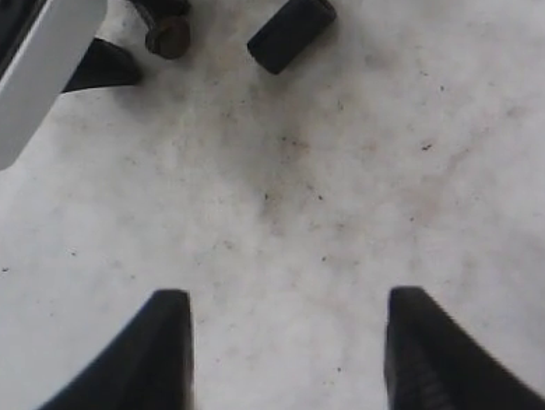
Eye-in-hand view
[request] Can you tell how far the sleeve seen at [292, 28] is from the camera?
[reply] 25.7 centimetres
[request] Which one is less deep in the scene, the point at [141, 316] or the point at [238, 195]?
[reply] The point at [141, 316]
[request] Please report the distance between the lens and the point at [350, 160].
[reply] 26.2 centimetres
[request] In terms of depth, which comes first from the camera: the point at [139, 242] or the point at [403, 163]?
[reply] The point at [403, 163]
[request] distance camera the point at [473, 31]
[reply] 23.8 centimetres
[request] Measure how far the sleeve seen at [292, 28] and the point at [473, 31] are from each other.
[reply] 6.7 centimetres
